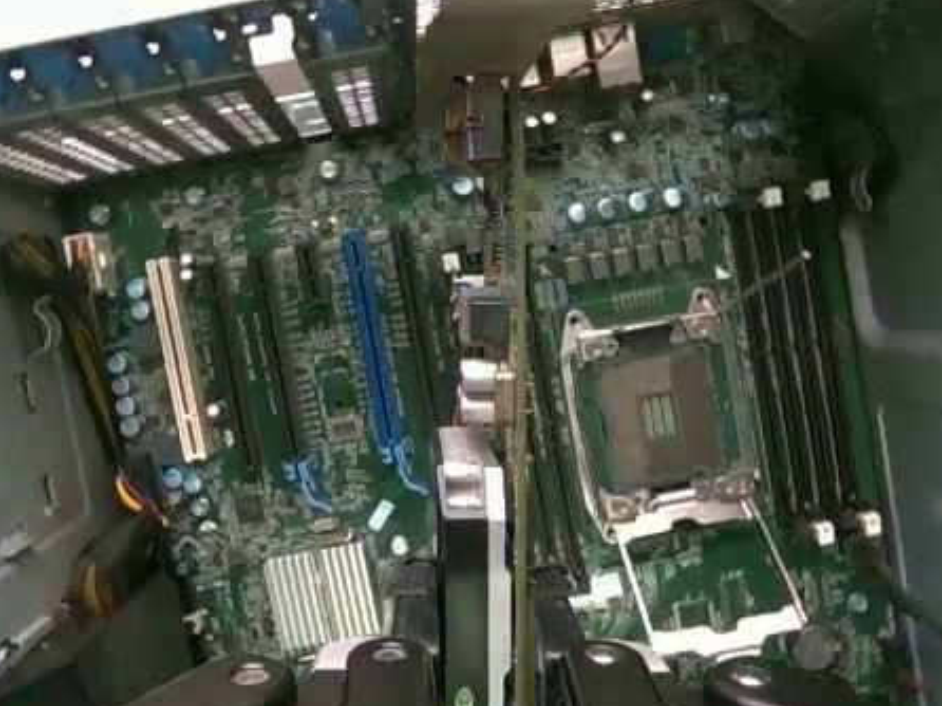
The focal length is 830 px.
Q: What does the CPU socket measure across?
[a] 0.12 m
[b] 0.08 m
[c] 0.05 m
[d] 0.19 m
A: [b]
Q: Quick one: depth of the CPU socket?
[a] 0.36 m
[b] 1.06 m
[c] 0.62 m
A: [a]
